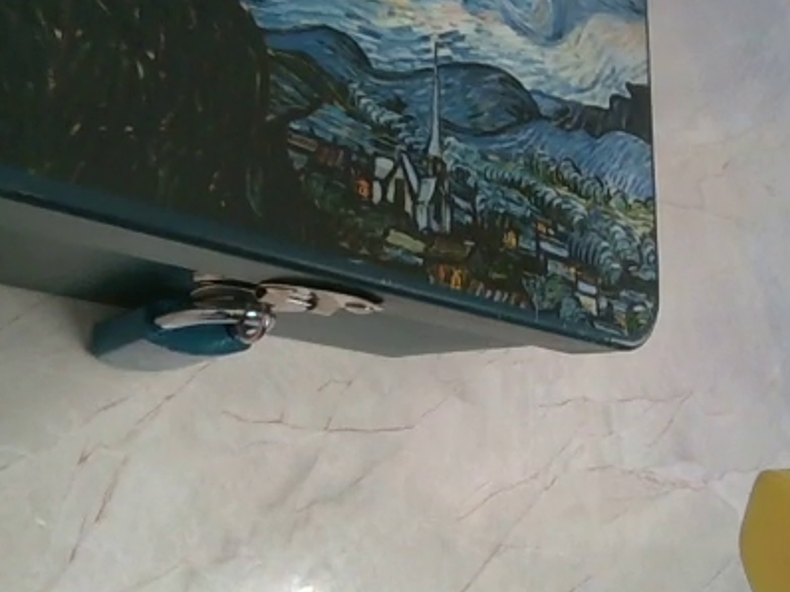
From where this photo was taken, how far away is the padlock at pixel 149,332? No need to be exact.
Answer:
I'd estimate 147mm.
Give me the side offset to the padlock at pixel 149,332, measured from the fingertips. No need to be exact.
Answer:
From here, 38mm to the left.
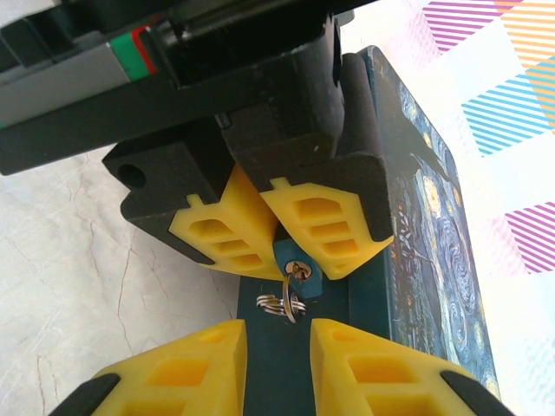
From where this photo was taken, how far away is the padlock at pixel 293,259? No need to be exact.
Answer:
I'd estimate 100mm.
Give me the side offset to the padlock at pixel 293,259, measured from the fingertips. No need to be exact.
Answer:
From here, 4mm to the right.
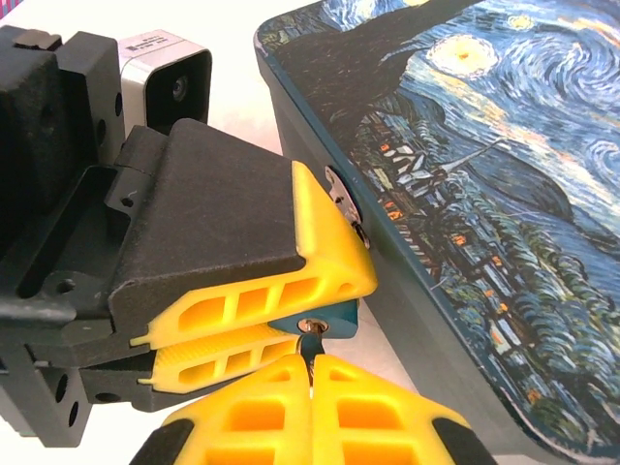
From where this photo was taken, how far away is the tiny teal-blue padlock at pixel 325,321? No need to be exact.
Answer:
I'd estimate 101mm.
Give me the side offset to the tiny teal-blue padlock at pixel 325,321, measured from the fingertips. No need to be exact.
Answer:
From here, 4mm to the right.
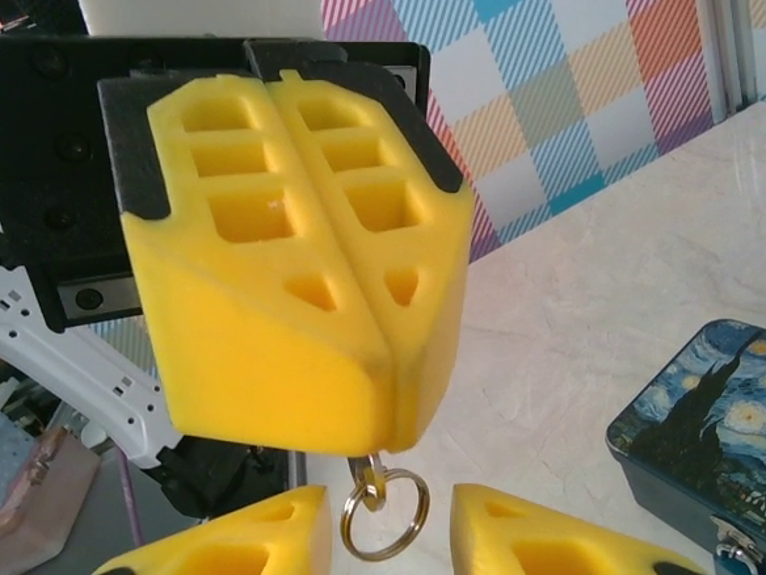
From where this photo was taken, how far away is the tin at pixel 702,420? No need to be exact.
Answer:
I'd estimate 310mm.
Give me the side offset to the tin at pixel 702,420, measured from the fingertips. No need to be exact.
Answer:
From here, 193mm to the right.
